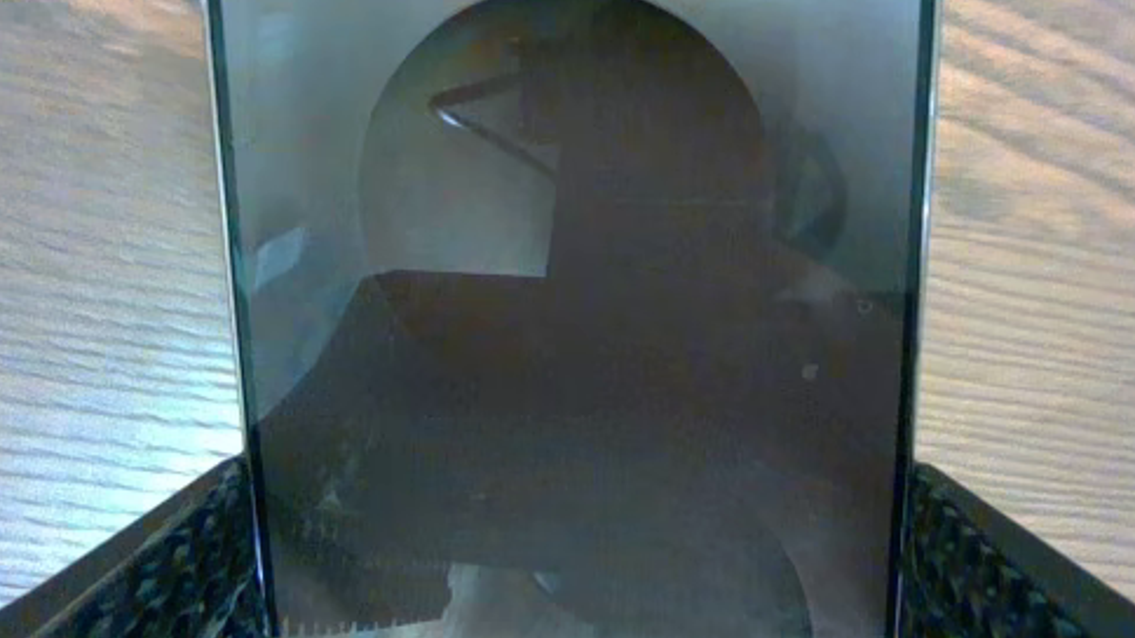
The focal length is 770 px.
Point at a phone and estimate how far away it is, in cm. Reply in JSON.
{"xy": [575, 17], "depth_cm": 8.0}
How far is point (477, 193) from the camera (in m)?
0.083
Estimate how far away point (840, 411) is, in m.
0.086
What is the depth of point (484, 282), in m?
0.085
